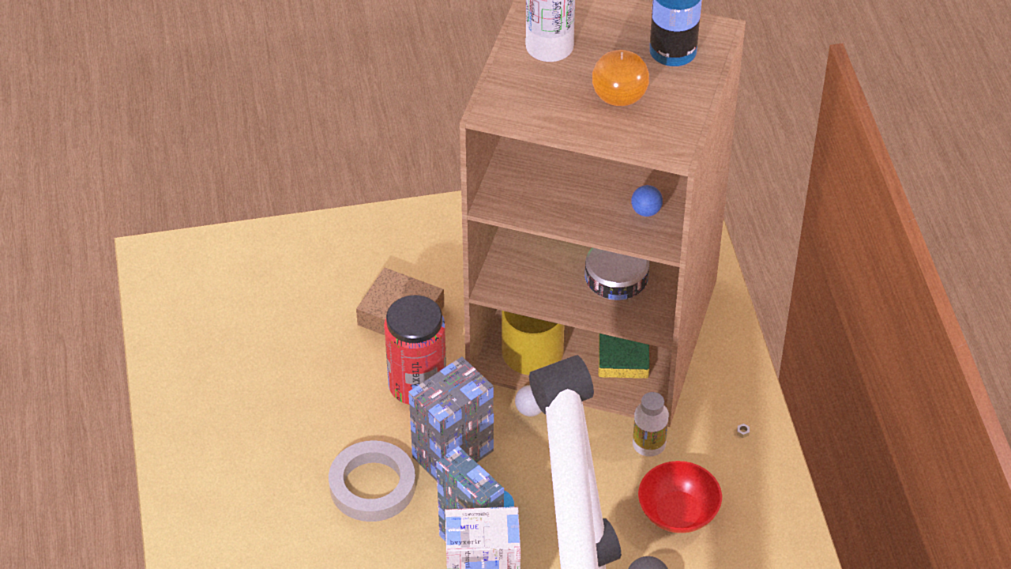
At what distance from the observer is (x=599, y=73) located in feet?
8.645

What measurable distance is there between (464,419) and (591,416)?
0.224 meters

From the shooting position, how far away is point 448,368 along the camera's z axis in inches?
112.66

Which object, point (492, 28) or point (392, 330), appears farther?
point (492, 28)

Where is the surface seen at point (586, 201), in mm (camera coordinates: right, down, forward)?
(103, -106, 2794)

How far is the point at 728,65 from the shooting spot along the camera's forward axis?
2716 mm

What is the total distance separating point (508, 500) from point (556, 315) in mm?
251

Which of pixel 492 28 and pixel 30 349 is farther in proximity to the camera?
pixel 492 28

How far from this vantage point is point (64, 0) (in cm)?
472.3

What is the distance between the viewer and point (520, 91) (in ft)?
8.818

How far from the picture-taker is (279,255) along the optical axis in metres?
3.183

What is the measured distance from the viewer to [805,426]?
3657 millimetres

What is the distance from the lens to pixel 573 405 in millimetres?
2534

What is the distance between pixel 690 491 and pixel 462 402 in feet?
1.100

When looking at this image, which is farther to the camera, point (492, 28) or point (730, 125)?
point (492, 28)

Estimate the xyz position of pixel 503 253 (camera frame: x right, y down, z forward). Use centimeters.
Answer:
(-0.3, -4.2, 295.6)

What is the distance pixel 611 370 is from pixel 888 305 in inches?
16.13
